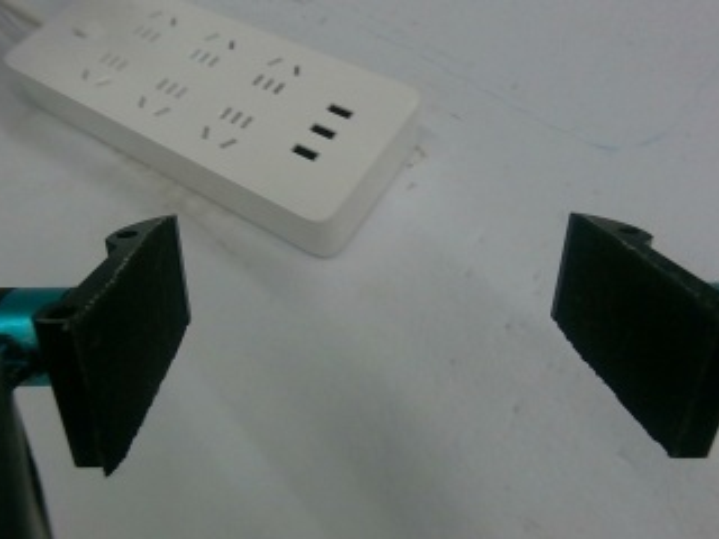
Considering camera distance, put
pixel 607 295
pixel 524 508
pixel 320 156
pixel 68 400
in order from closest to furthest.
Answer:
pixel 68 400, pixel 607 295, pixel 524 508, pixel 320 156

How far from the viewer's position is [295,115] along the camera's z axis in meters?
0.223

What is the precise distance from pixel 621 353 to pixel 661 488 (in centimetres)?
11.5

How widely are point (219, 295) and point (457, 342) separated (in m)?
0.104

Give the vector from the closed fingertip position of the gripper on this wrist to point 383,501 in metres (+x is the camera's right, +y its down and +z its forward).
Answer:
(0.006, 0.076, 0.060)

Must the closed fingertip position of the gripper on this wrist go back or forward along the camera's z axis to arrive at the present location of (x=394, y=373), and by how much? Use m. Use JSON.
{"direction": "forward", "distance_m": 0.082}

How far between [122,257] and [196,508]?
0.126m

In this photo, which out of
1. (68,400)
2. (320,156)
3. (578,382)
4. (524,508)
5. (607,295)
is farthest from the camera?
(320,156)

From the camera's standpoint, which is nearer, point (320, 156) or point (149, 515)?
point (149, 515)

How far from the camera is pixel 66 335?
0.218ft

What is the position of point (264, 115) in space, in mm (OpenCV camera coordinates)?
(-44, -71, 224)

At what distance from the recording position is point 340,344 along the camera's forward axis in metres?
0.201

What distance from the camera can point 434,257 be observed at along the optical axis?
219mm

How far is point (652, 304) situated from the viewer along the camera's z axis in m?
0.084

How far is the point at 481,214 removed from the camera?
0.750 feet

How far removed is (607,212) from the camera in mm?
227

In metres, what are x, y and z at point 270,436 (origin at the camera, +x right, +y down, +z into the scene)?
(-0.034, 0.064, 0.184)

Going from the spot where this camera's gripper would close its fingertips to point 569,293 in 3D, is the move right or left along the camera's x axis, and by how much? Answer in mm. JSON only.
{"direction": "right", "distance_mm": 42}

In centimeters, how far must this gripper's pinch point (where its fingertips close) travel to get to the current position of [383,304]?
9.7

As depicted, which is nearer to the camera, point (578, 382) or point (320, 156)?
point (578, 382)

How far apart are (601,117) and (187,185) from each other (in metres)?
0.212

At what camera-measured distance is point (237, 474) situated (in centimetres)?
17.8

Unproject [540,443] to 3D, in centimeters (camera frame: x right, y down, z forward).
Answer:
(6.5, 6.3, 18.1)

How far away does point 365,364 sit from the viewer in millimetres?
196

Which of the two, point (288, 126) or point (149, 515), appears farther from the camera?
point (288, 126)

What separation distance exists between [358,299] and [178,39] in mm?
172

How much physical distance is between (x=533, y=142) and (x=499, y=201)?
42mm
